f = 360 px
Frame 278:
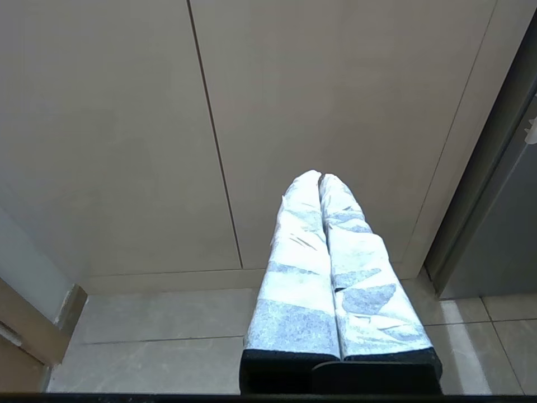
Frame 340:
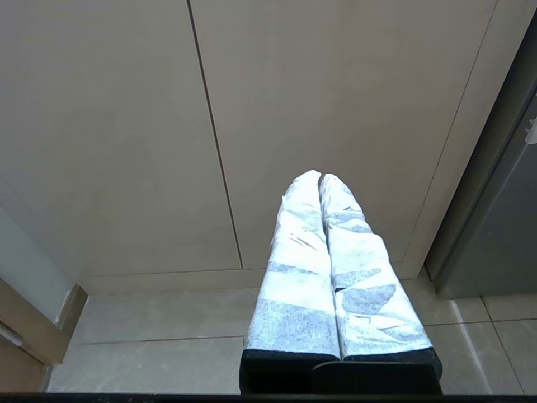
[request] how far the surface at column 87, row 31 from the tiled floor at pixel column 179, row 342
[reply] 83.3 centimetres
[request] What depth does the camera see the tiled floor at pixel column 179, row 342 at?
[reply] 108.1 centimetres
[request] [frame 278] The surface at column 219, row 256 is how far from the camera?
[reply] 106.2 centimetres
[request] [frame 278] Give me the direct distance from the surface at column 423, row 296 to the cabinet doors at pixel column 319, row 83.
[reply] 78.4 centimetres
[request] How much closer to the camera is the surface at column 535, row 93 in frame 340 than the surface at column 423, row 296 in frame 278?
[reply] 49.4 centimetres
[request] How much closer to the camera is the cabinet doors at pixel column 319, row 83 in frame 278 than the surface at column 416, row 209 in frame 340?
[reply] 26.1 centimetres
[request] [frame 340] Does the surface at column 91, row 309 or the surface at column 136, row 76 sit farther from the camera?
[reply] The surface at column 91, row 309
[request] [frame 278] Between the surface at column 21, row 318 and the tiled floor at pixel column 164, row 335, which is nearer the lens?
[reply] The surface at column 21, row 318
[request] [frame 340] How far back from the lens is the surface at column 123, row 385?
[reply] 99.4 centimetres
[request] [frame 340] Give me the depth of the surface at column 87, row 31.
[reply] 58.1 centimetres
